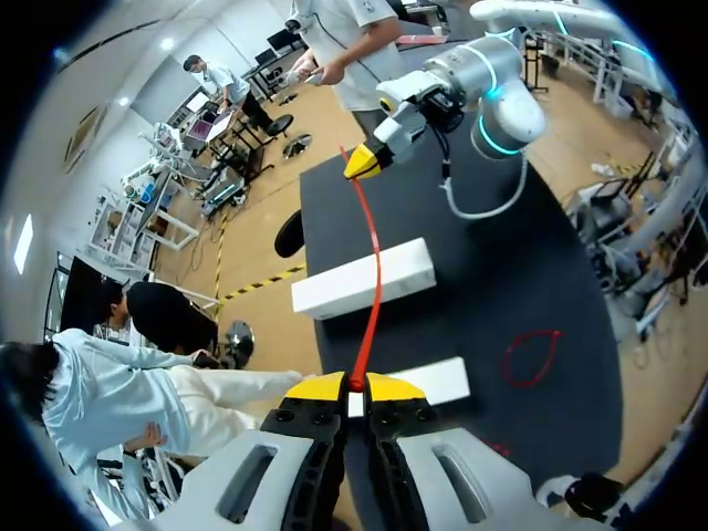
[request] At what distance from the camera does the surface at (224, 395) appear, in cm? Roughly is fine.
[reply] It's roughly 71 centimeters from the lens.
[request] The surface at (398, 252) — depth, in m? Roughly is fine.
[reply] The depth is 0.41 meters.
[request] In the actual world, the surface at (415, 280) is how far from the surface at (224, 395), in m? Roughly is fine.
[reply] Approximately 0.83 meters.
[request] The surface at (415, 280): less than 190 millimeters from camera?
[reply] no
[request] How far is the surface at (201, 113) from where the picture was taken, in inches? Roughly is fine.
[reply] 113 inches from the camera.
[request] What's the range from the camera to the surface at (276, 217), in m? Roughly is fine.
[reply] Approximately 1.91 meters.
